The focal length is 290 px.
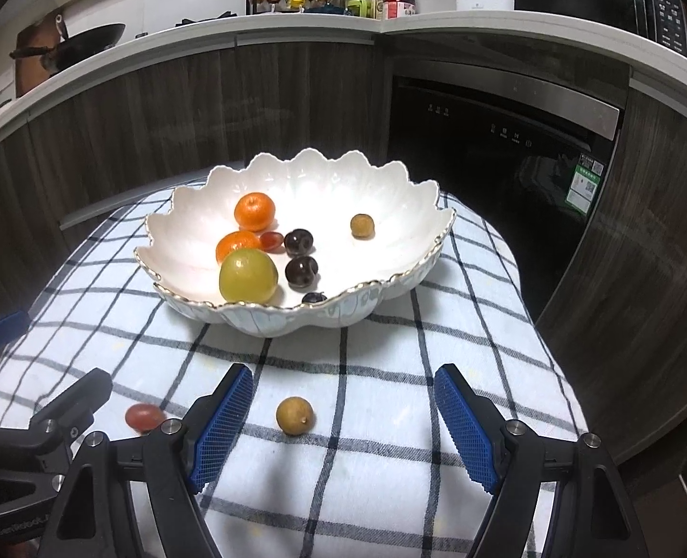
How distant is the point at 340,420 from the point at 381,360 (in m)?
0.05

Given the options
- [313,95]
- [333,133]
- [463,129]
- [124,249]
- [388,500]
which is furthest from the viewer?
[333,133]

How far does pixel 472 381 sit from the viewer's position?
7.20 inches

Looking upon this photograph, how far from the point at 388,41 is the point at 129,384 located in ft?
2.89

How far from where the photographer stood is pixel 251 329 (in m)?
0.17

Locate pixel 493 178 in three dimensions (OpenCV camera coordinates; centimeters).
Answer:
(28.4, -19.2, 48.4)

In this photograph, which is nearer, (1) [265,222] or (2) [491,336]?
(2) [491,336]

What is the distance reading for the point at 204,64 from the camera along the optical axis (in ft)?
1.62

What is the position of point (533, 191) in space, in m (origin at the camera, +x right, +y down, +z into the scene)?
(0.319, -0.149, 0.406)

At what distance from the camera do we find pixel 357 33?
57.0 cm

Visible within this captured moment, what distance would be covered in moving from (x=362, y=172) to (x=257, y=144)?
0.47 m

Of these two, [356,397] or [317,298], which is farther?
[317,298]

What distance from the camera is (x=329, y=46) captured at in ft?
1.88

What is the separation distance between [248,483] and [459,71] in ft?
2.23

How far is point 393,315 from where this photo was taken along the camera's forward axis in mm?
236

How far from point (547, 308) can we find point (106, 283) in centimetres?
66.2

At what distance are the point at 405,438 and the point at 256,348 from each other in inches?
4.91

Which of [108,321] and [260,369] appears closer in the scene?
[260,369]

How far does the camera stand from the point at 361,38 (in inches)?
22.96

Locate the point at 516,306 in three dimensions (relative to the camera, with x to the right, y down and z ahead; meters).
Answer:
(0.160, 0.024, 0.237)

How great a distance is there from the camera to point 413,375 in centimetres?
19.0

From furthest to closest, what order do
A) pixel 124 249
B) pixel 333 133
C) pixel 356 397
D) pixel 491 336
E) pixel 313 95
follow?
1. pixel 333 133
2. pixel 313 95
3. pixel 124 249
4. pixel 491 336
5. pixel 356 397

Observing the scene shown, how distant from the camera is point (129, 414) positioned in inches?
5.58
